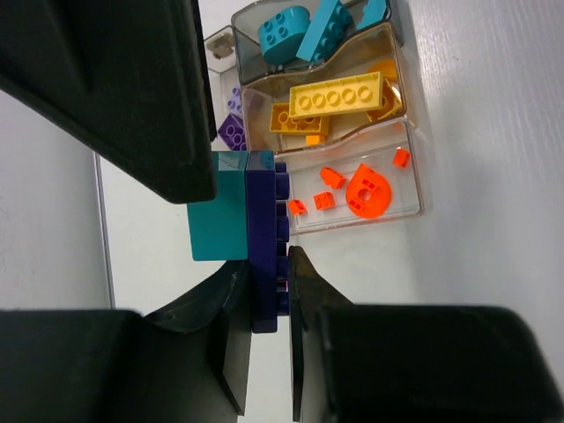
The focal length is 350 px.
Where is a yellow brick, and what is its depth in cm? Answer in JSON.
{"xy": [357, 92], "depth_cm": 31.8}
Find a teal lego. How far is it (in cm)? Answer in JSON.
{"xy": [216, 220], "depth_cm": 11.5}
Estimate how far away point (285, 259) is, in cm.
12.7
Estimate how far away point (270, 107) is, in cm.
38.8
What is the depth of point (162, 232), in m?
0.521
